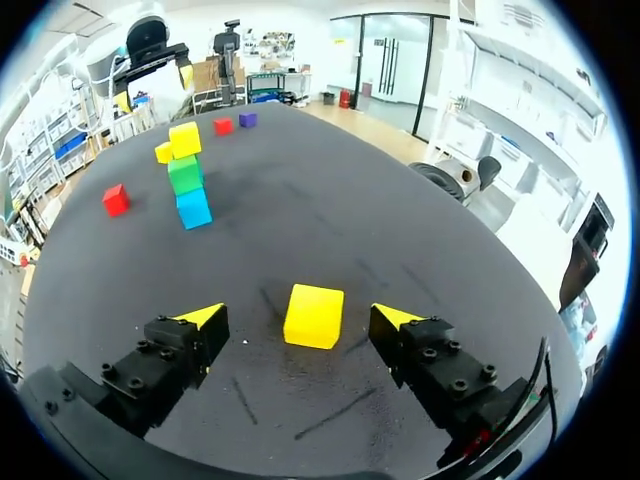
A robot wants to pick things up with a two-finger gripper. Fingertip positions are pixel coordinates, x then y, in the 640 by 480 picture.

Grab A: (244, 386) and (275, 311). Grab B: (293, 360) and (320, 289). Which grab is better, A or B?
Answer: B

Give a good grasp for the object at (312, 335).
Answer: [[272, 316], [351, 329]]

